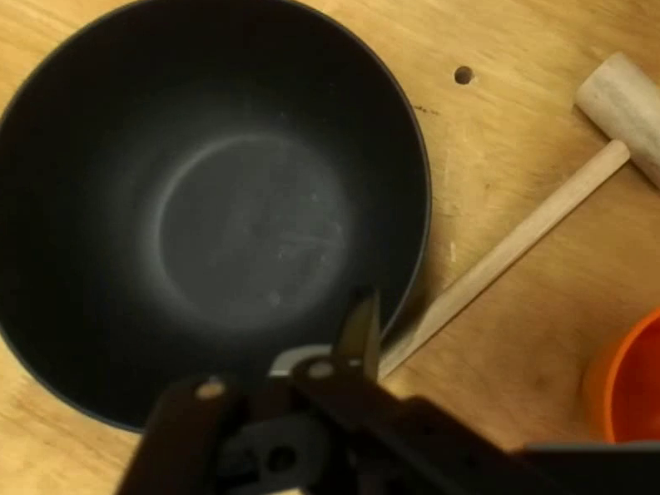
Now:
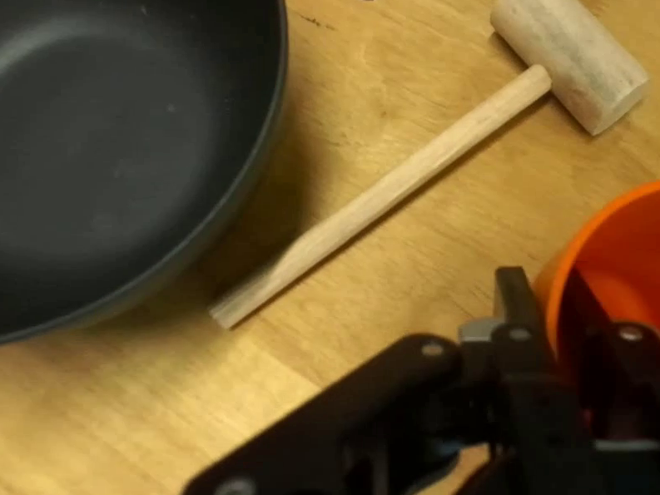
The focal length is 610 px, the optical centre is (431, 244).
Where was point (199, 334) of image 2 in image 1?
hidden
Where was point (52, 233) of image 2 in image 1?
[238, 310]
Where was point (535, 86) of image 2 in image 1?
[617, 160]
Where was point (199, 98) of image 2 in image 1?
[336, 188]
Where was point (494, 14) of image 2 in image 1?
[578, 98]
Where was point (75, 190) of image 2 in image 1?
[250, 273]
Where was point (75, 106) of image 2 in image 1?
[239, 203]
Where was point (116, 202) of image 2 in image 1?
[284, 281]
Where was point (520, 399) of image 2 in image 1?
on the gripper
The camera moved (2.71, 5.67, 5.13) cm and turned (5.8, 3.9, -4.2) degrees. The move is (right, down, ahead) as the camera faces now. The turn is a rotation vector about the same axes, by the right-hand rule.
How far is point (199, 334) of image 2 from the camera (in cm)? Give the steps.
In image 1: hidden, so can't triangulate
Estimated depth ≈ 22.5 cm
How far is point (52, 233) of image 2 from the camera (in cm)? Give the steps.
In image 1: (238, 310)
Lens distortion: small
Corrected for the turn = (238, 310) rotated by (-5.8, -3.9, 4.2) degrees = (181, 359)
Parallax in x = 181 - 52 = 129 px
Pixels from centre = 181 - 431 = -250 px
Depth = (focal length × move right - pixels from centre × move ahead) / parallax = (610 × 2.71 - (-250) × 5.13) / 129 = (1653.1 - (-1282.5)) / 129 = 2935.6 / 129 = 22.8 cm
